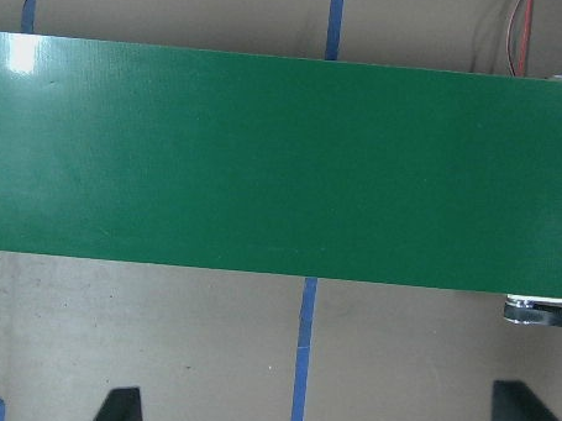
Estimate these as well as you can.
- depth reading for the spot at pixel (457, 24): 45.0 cm.
- camera range to the spot at pixel (136, 319): 47.1 cm.
- the spot at pixel (552, 63) minus the spot at pixel (278, 198) depth: 6.4 cm.
- camera range to the spot at pixel (483, 300): 47.5 cm.
